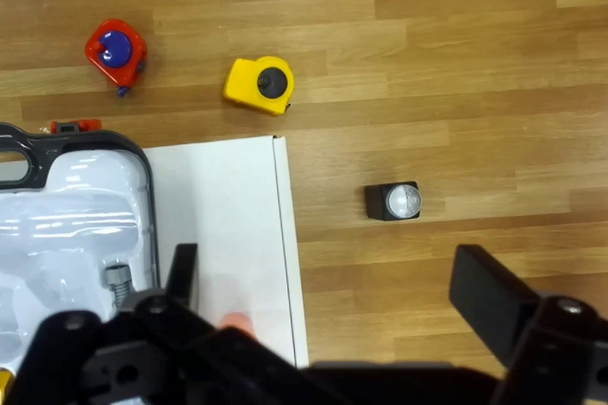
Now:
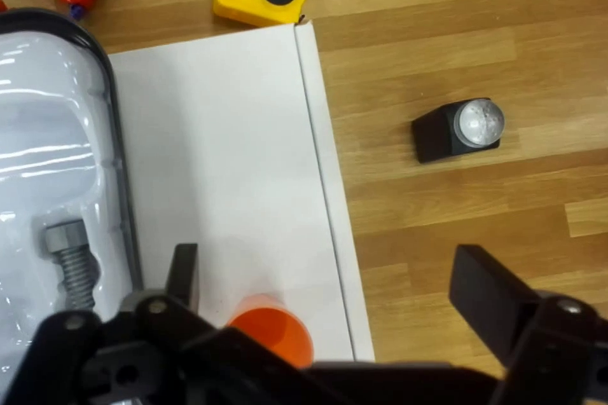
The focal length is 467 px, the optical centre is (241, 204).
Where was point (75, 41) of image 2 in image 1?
[129, 154]
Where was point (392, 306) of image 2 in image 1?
[338, 320]
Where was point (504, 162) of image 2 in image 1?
[432, 221]
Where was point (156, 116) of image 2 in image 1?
[176, 190]
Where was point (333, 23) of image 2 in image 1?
[313, 108]
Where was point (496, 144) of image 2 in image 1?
[416, 216]
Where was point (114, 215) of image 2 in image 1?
[148, 262]
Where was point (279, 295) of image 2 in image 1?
[248, 314]
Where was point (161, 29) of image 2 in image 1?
[184, 104]
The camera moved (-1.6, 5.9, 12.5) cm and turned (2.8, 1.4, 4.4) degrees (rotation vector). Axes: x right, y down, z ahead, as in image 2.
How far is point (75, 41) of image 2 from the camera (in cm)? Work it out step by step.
Match in image 1: (129, 154)
Lens distortion: small
Corrected for the turn = (129, 154) rotated by (-2.8, -1.4, -4.4) degrees = (115, 186)
Parallax in y = 186 − 41 = 145 px
Pixels from centre = 186 − 204 = -18 px
Depth = (focal length × move down − pixels from centre × move ahead) ÷ parallax = (467 × 5.9 − (-18) × 12.5) ÷ 145 = (2755.3 − (-225)) ÷ 145 = 2980.3 ÷ 145 = 20.6 cm
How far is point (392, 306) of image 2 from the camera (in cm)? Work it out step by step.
Match in image 1: (338, 320)
Lens distortion: small
Corrected for the turn = (338, 320) rotated by (-2.8, -1.4, -4.4) degrees = (337, 336)
Parallax in x = 337 − 392 = -55 px
Pixels from centre = 337 − 241 = 96 px
Depth = (focal length × move right − pixels from centre × move ahead) ÷ parallax = (467 × (-1.6) − 96 × 12.5) ÷ (-55) = (-747.2 − 1200) ÷ (-55) = -1947.2 ÷ (-55) = 35.4 cm
